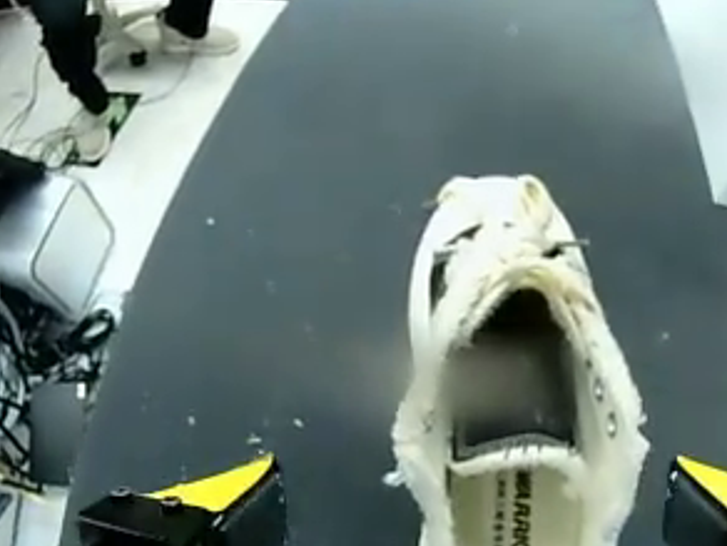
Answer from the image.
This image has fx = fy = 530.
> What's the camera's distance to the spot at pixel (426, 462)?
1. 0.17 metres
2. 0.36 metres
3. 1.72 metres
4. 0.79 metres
1.
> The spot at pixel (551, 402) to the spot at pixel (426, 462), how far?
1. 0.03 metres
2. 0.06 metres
2.
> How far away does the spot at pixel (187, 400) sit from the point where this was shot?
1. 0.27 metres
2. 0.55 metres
1.
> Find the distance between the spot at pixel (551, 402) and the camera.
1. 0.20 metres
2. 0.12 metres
1.
